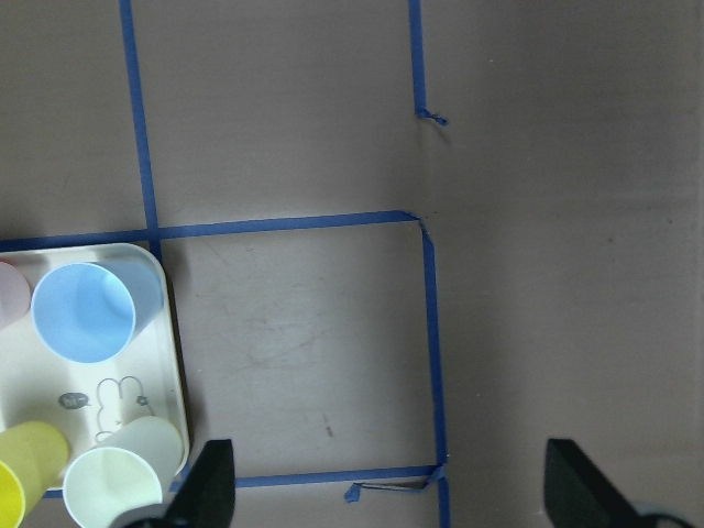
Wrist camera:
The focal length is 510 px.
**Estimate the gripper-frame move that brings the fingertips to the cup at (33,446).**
Left 28.7 cm, down 12.4 cm, forward 26.0 cm.

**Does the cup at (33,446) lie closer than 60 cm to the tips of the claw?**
Yep.

